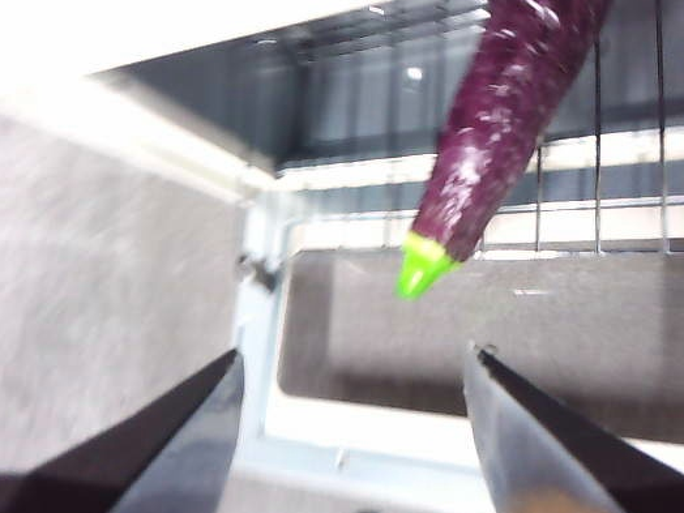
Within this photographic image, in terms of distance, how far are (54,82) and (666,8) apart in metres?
0.26

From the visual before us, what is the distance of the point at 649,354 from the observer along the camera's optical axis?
0.28 meters

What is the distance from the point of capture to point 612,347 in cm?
28.8

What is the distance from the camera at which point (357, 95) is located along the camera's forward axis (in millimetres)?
353

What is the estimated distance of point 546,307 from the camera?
30.7 centimetres

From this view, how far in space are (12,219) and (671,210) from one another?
529 mm

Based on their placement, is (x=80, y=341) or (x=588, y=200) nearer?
(x=588, y=200)

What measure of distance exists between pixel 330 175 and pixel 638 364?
0.18 m

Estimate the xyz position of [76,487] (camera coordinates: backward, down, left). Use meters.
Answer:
(-0.067, 0.026, 0.029)

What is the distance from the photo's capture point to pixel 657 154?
25.9cm

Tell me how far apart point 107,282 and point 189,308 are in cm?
9.0

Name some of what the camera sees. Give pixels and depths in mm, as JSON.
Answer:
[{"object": "eggplant", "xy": [513, 94], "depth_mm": 210}]

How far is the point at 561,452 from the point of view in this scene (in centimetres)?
8.7

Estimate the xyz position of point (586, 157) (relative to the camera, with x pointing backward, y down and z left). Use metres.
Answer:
(-0.266, -0.045, -0.112)

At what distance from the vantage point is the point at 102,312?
46.7 centimetres

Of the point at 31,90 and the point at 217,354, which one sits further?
the point at 217,354

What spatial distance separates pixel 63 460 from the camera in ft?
0.28

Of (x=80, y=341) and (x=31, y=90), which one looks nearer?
(x=31, y=90)
